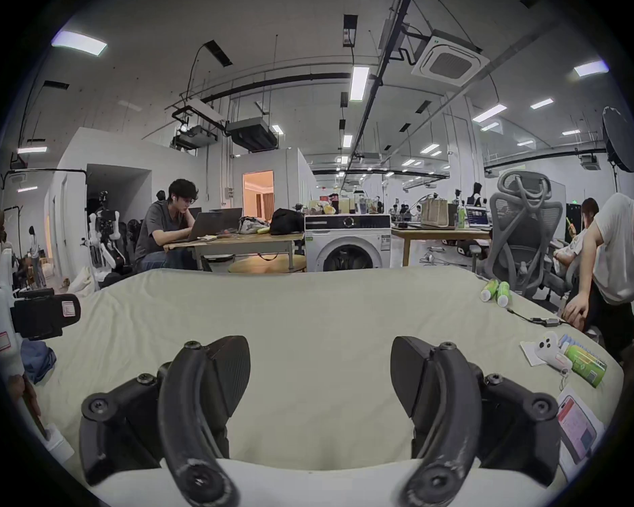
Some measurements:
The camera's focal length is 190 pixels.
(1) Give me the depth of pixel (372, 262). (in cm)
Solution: 129.3 centimetres or so.
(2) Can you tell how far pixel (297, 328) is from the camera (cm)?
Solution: 46.9 centimetres, roughly.
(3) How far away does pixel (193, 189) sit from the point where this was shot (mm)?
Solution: Depth: 1254 millimetres.
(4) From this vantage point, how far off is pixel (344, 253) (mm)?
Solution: Around 1310 millimetres.
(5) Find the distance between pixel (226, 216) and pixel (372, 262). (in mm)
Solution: Around 1165 millimetres, point to point.
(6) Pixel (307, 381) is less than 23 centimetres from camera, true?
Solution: no
